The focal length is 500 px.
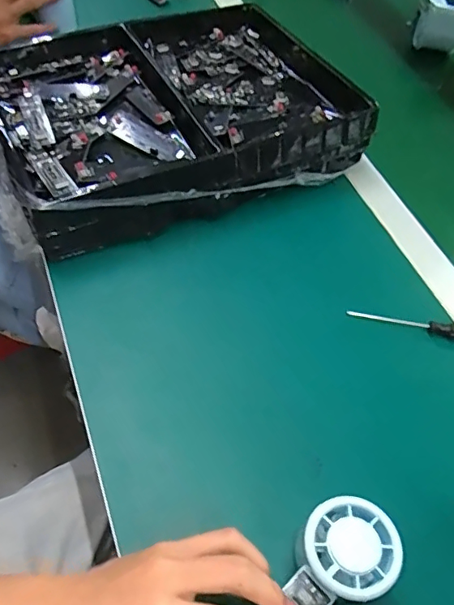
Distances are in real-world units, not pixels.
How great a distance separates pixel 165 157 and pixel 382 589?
0.42 meters

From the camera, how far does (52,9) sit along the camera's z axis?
676mm

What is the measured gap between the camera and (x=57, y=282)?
1.515ft

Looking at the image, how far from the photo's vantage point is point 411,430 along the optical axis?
16.81 inches

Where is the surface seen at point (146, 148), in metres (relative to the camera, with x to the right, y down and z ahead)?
(-0.083, -0.158, 0.523)

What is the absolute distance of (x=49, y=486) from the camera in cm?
56.1

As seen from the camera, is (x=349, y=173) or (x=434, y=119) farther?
(x=434, y=119)

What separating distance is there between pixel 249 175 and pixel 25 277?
16.21 inches

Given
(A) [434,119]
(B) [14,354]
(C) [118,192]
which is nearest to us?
(C) [118,192]

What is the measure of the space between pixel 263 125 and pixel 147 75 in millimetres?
161

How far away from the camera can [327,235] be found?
529 mm

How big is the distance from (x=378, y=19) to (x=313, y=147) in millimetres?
775

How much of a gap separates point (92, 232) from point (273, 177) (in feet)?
0.66

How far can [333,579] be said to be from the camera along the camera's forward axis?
29.6 centimetres

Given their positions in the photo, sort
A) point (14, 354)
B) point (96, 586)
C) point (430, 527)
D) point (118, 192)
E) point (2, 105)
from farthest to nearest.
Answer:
point (14, 354) > point (2, 105) > point (118, 192) > point (430, 527) > point (96, 586)

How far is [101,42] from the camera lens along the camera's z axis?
24.17 inches

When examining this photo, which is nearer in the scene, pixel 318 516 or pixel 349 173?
pixel 318 516

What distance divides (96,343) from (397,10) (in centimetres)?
107.0

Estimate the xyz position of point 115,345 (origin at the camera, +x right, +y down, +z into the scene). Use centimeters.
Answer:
(-9.8, 3.8, 43.5)

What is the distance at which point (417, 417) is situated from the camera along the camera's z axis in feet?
1.42

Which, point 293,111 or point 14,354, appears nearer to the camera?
point 293,111

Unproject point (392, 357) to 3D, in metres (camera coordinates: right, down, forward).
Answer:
(0.149, 0.050, 0.465)

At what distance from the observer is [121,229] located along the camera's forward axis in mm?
483
